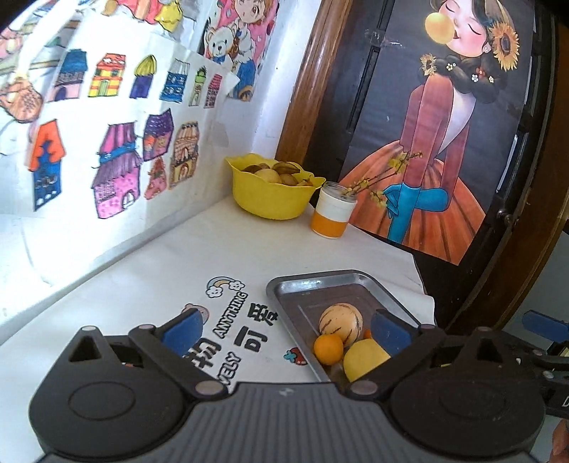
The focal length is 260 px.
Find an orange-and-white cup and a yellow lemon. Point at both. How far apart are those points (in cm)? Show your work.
Orange-and-white cup: at (334, 208), depth ≈ 52.9 cm
Yellow lemon: at (366, 354), depth ≈ 23.6 cm
Difference across the image ≈ 18.4 cm
Depth difference = 52.9 - 23.6 = 29.3 cm
Straight-line distance = sqrt(difference across the image^2 + depth difference^2) = sqrt(18.4^2 + 29.3^2) = 34.6 cm
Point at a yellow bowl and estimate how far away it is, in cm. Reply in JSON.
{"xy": [275, 201], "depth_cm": 50.9}
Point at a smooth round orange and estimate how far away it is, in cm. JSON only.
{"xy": [329, 346], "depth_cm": 26.1}
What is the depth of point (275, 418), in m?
0.046
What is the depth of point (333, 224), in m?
0.545
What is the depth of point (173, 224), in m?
0.424
